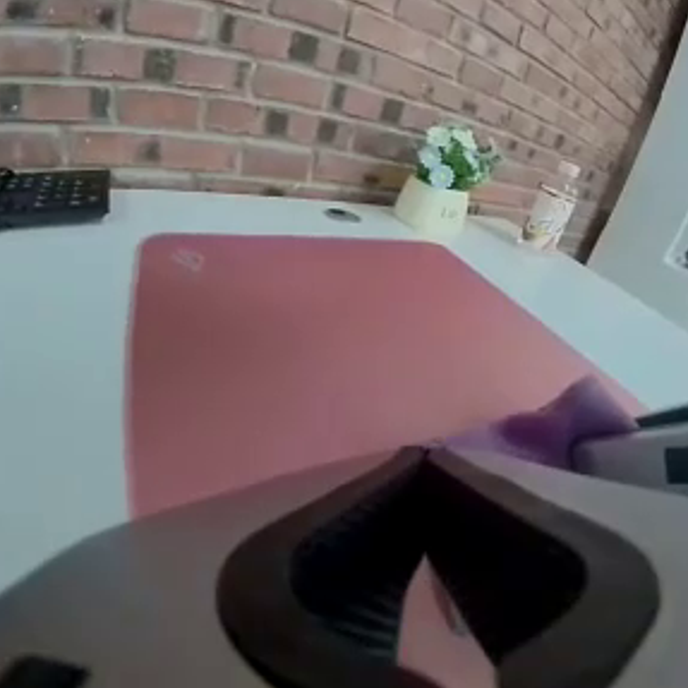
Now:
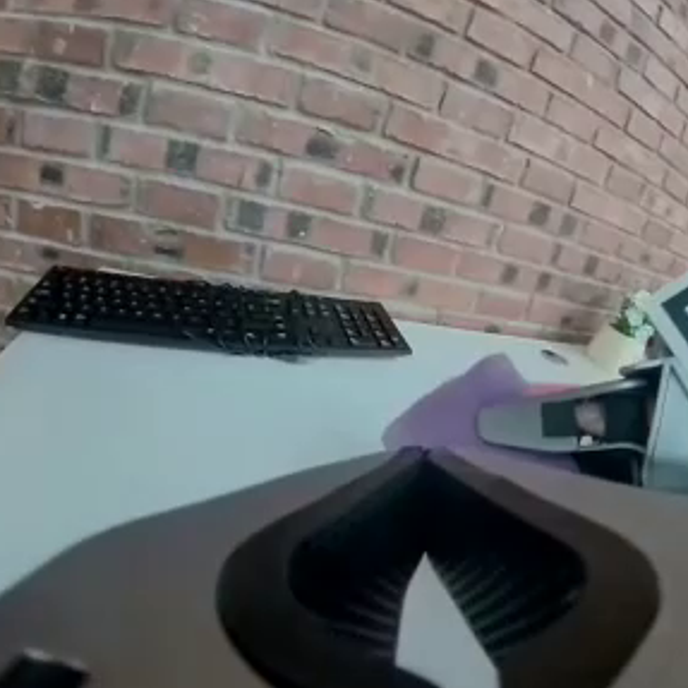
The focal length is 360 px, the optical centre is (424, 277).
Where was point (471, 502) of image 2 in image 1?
on the gripper
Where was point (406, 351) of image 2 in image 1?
[104, 210]
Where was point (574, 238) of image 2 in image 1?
[360, 77]
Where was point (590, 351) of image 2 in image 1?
[398, 209]
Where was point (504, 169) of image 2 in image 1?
out of view
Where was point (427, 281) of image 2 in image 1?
[170, 140]
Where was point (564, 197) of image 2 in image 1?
[336, 26]
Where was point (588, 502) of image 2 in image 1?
on the gripper
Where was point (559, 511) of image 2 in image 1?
on the gripper
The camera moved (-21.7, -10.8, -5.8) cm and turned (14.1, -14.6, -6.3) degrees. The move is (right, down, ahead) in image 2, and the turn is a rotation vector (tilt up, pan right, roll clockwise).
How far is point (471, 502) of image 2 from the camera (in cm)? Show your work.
In image 1: it moves with the camera, so can't triangulate
Depth ~ 8.2 cm
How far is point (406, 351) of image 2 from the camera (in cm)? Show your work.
In image 1: (104, 210)
Lens distortion: too large to triangulate
Depth ~ 43.9 cm
